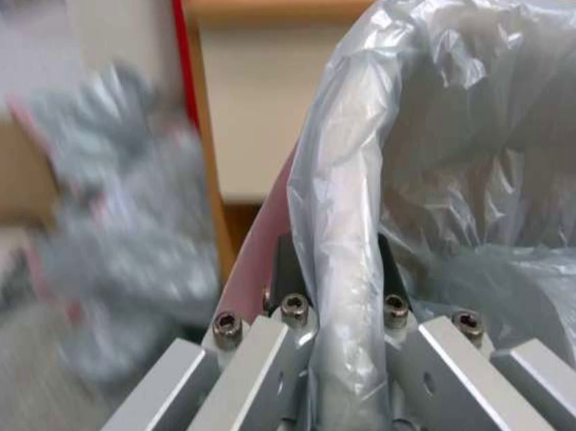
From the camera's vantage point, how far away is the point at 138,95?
2.561 feet

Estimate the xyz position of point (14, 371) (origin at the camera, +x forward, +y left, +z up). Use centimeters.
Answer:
(56.4, 45.7, -19.6)

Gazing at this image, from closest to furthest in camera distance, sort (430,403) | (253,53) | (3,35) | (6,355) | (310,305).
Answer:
(430,403), (310,305), (253,53), (6,355), (3,35)

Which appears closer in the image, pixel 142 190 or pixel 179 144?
pixel 142 190

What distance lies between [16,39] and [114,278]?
226.5cm

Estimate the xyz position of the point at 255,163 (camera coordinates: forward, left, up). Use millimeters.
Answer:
(370, 35, 43)

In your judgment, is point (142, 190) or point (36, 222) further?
point (36, 222)

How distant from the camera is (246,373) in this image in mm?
76

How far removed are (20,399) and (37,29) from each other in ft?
7.52

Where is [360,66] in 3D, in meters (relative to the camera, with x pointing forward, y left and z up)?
(0.116, -0.025, 0.039)

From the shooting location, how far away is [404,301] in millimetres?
99

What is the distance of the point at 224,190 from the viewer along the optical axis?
0.39 m

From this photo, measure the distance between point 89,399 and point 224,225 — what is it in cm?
34.0

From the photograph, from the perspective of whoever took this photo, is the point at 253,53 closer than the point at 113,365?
Yes

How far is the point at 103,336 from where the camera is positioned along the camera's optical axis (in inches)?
20.33

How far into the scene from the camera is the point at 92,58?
2.875 ft

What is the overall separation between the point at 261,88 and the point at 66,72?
1.69m

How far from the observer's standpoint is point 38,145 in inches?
27.79

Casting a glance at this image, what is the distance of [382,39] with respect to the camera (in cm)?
11.9

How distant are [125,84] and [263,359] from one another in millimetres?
801

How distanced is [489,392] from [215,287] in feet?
1.31

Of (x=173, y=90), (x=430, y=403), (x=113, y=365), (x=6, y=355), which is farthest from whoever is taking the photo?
(x=173, y=90)

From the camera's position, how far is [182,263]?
454 millimetres
